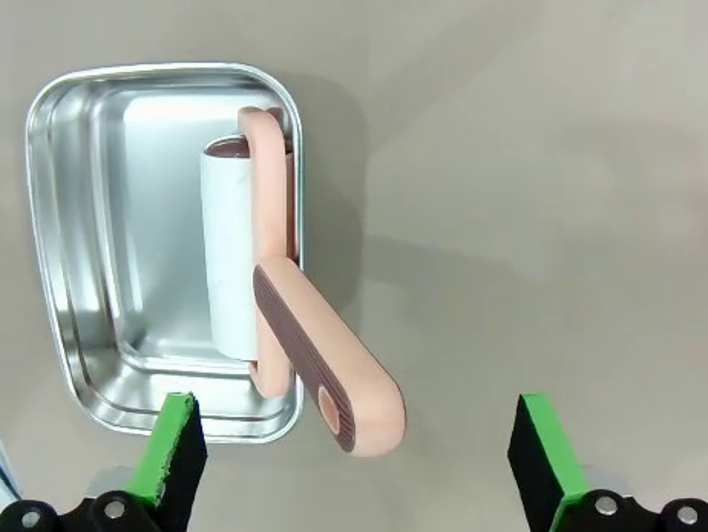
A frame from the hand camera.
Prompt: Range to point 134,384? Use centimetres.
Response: I'd say 30.0 cm.

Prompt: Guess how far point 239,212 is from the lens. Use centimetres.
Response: 24.2 cm from the camera.

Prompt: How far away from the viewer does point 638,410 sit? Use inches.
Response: Maybe 13.3 in.

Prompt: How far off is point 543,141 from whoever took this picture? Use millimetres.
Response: The camera is 274 mm from point 543,141.

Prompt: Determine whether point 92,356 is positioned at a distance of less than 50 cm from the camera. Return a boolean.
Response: True

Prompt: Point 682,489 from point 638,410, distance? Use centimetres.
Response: About 11.5 cm, straight-line.

